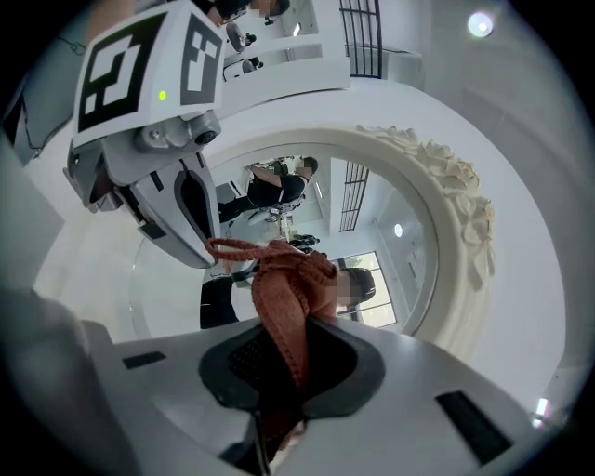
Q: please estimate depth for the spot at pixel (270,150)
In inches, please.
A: I'd say 11.6 inches.
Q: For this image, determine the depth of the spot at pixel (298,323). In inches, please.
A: Roughly 3.2 inches from the viewpoint.
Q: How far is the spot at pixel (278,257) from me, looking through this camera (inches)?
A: 4.0 inches, roughly.
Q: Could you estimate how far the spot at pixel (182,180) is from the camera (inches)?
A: Its depth is about 3.5 inches.
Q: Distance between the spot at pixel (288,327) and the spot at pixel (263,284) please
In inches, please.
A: Around 1.2 inches, point to point.
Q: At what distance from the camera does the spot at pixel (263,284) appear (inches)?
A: Depth: 3.5 inches.
